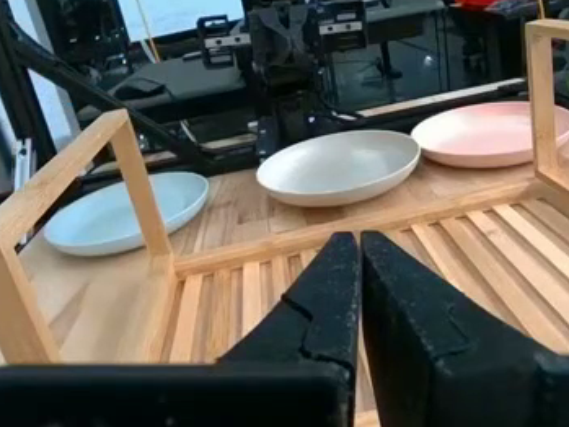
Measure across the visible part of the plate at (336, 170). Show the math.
True span ≈ 18.6 cm
Opposite edges: (260, 182), (419, 156)
Apparent span = √((419 − 260)² + (182 − 156)²) = 161 px
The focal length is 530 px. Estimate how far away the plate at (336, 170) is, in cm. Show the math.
Distance = focal length × true span ÷ apparent span = 530 × 18.6 ÷ 161 = 61.2 cm
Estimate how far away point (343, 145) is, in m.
0.712
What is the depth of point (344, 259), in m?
0.090
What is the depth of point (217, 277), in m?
0.480
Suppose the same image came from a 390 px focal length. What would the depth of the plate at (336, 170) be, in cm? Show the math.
Distance = focal length × true span ÷ apparent span = 390 × 18.6 ÷ 161 = 45.1 cm
